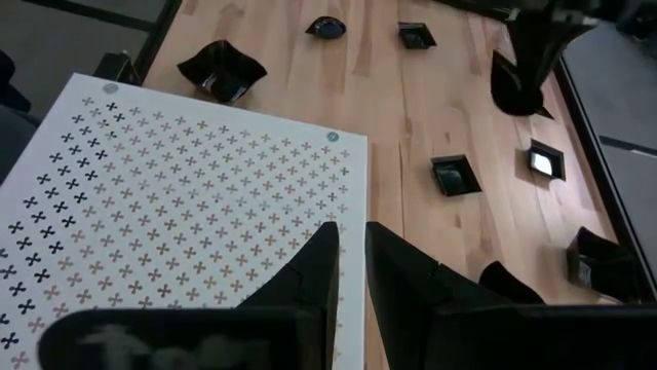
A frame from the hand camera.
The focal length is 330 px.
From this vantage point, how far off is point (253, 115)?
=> I'd say 26.6 centimetres.
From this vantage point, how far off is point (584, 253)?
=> I'd say 45.4 centimetres.
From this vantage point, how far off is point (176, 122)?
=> I'd say 24.6 centimetres.
